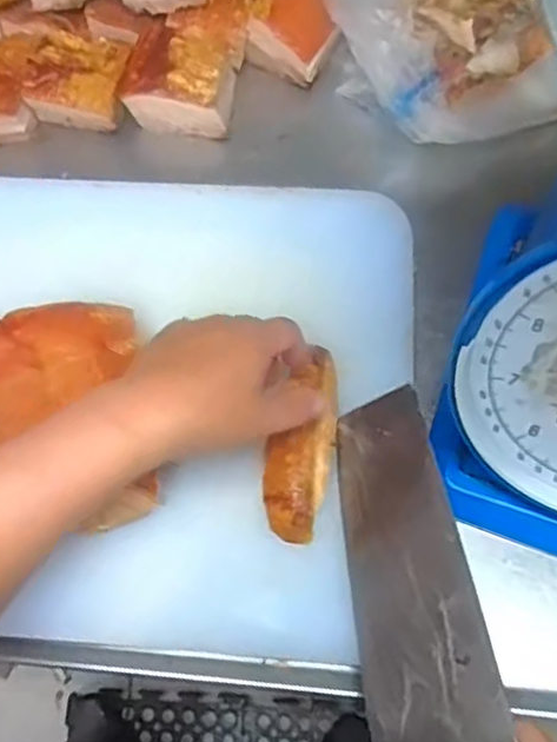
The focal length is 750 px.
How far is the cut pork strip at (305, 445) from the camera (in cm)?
49.8
